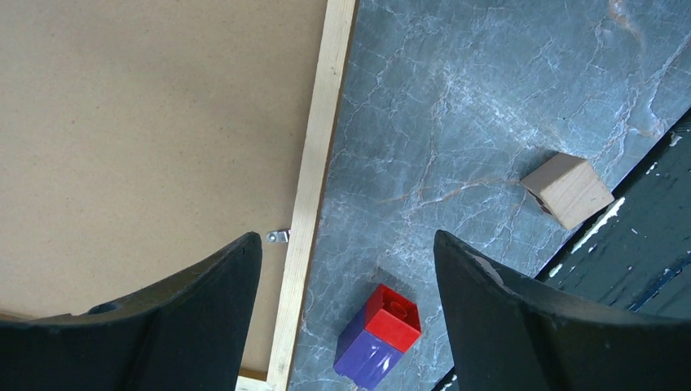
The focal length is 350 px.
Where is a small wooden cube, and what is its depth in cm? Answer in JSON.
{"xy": [568, 189], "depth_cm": 19.3}
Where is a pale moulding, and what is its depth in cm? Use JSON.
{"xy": [318, 147], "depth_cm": 21.4}
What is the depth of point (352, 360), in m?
0.231
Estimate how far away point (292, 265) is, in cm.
23.3
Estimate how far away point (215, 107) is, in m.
0.225
